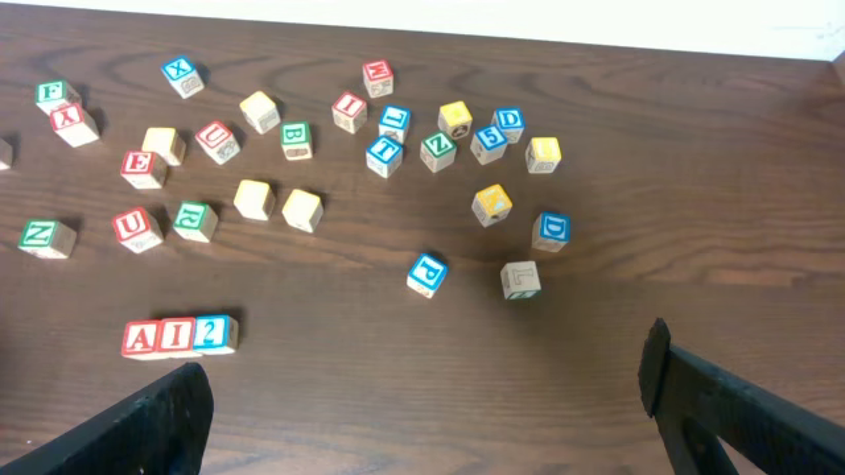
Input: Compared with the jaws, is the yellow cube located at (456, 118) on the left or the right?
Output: right
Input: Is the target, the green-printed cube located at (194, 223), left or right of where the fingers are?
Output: left
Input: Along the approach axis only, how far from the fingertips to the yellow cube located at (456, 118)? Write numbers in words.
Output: forty-four centimetres
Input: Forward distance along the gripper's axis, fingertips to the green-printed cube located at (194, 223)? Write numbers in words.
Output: thirty-two centimetres
